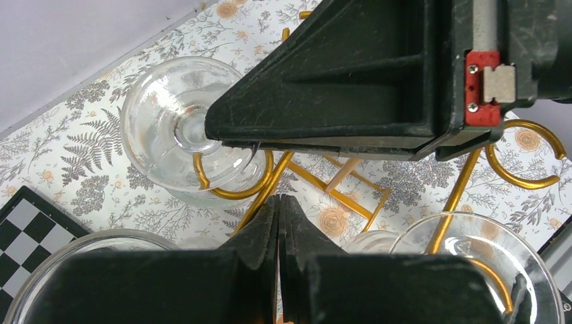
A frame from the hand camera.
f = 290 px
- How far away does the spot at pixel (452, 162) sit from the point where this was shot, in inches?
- 18.9 inches
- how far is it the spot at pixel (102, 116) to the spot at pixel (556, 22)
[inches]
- 23.2 inches
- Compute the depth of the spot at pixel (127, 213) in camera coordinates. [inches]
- 18.0 inches
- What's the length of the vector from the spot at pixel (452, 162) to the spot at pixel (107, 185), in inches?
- 22.4 inches
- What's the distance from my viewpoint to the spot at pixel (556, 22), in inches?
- 2.7 inches
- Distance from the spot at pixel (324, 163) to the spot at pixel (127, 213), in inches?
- 12.8 inches
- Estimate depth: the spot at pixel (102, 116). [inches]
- 19.9 inches
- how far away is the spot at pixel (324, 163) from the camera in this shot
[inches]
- 18.9 inches
